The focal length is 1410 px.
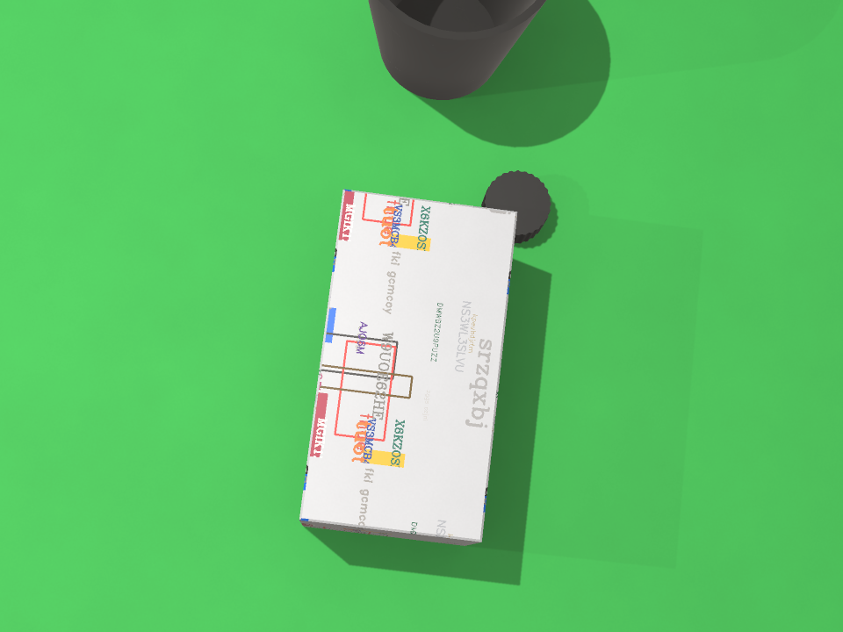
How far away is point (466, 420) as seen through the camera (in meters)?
0.519

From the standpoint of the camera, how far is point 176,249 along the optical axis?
595 millimetres

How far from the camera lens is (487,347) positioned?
0.525 m

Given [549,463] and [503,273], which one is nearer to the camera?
[503,273]

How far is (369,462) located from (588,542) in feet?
0.390

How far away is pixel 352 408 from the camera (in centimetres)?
51.8

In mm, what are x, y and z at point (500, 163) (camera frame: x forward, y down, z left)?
(610, -66, -34)

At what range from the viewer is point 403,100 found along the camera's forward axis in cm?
61.3

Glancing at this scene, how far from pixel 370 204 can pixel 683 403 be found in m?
0.166

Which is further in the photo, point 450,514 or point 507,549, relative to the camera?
point 507,549

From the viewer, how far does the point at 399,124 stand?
611 mm

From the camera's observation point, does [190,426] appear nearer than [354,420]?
No

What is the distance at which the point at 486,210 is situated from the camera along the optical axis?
534 millimetres

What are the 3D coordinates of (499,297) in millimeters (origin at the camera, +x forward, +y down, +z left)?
(529, -7, -29)

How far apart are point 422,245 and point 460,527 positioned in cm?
10.6

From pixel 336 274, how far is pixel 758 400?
0.643 ft

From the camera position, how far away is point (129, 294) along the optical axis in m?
0.590
